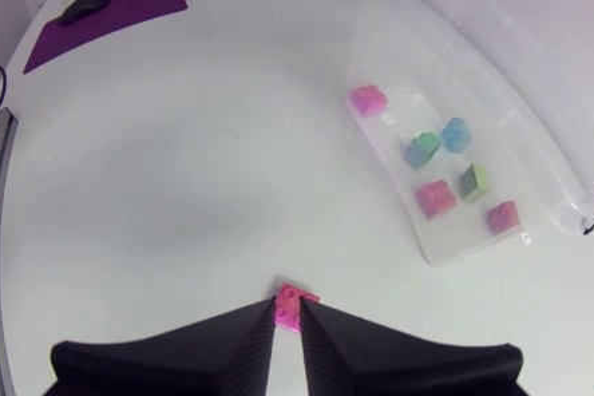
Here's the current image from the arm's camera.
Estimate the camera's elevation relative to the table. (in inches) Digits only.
10.0

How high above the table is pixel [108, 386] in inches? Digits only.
8.1

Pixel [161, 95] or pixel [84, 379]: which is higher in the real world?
pixel [84, 379]

